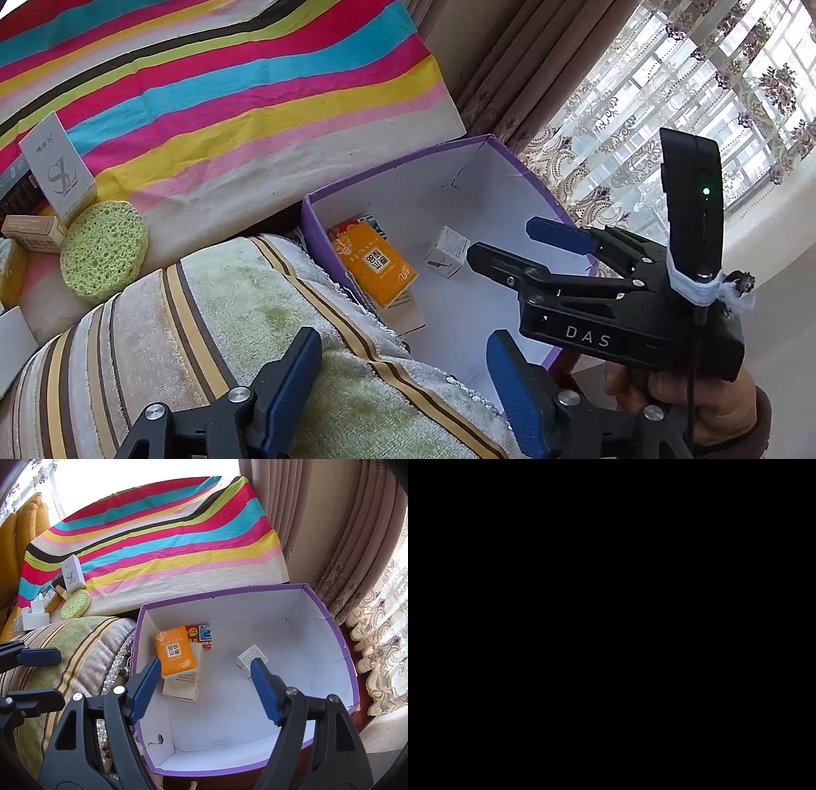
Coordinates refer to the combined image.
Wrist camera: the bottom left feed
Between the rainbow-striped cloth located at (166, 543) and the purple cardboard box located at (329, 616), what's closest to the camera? purple cardboard box
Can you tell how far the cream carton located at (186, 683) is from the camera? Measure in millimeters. 222
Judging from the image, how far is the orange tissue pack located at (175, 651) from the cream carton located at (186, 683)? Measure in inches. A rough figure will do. 2
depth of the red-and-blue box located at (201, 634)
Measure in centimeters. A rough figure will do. 29
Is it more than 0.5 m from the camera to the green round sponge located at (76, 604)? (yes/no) No
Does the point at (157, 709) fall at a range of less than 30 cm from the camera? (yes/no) Yes
